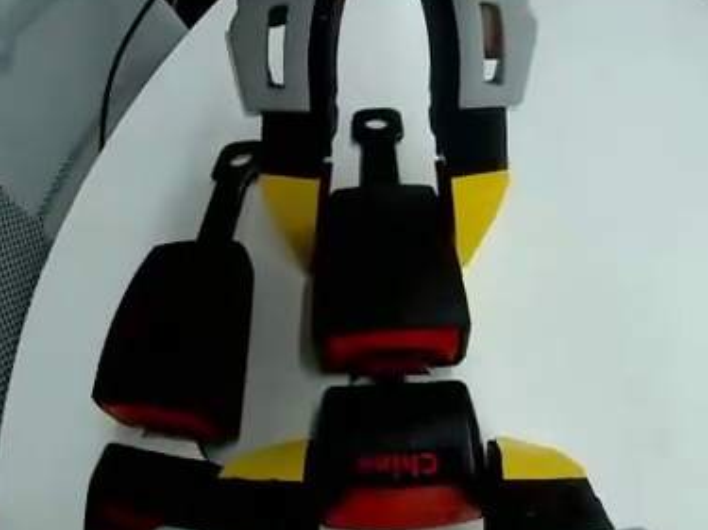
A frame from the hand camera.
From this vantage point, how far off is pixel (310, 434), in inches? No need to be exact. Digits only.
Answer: 5
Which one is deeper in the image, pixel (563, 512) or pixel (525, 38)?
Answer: pixel (525, 38)
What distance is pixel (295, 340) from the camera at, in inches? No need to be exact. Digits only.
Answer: 6
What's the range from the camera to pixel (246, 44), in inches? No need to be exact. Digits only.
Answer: 4
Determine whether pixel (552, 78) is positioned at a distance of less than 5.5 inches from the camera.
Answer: no
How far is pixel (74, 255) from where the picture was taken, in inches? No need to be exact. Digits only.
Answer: 7
